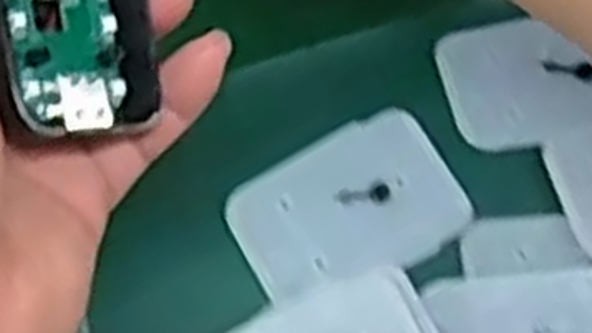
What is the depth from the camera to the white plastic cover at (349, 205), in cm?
39.5
